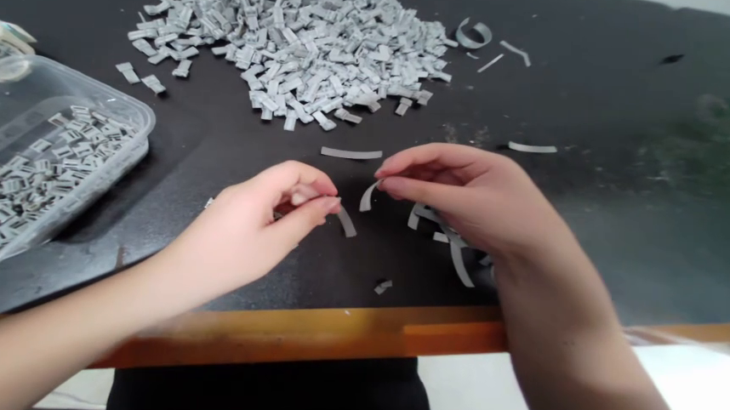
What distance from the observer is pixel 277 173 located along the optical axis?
0.150 metres

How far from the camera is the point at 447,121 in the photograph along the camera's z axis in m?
0.305

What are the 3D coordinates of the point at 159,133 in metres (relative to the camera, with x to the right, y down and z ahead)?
(-0.178, -0.081, 0.189)

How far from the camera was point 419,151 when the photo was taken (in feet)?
0.614

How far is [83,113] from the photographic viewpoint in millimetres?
155

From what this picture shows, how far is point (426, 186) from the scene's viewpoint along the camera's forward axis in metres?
0.190

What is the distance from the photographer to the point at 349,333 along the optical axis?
23.6 centimetres

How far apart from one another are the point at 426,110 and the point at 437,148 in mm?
142

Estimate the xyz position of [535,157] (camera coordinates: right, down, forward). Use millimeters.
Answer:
(178, -72, 340)

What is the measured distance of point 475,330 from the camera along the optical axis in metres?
0.280

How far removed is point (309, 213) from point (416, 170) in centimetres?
10.3

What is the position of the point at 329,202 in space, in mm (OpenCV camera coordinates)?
(-24, -2, 177)

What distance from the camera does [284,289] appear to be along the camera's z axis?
30.2 cm

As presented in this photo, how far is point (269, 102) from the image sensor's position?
0.725ft
